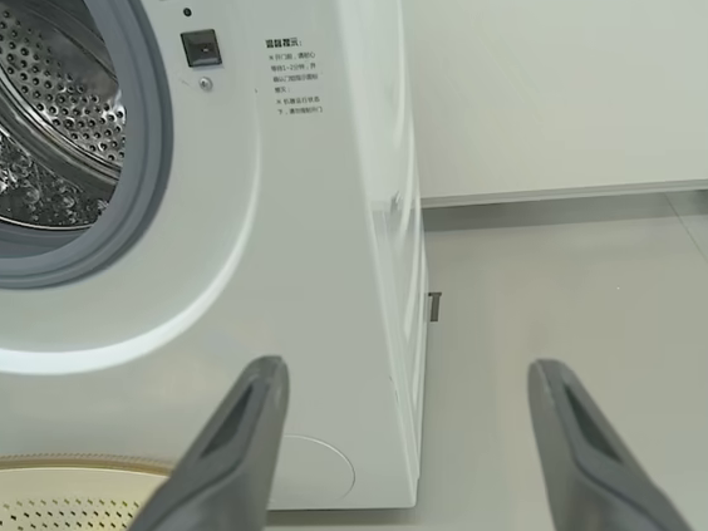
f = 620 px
### Is the spot at (219, 367) or is the spot at (599, 342) the farther one from the camera?
I think the spot at (599, 342).

### How far off is the spot at (684, 143) from whoever took this picture? (Unit: millimetres)
Maybe 983 mm.

### Give me the difference in range between the spot at (609, 315) and the spot at (677, 377), the first being farther. (Unit: millimetres)
The spot at (609, 315) sits 122 mm further back.

### From where this photo was taken, how far away is the spot at (460, 197)? (Unit: millimetres)
The spot at (460, 197) sits about 1062 mm away.

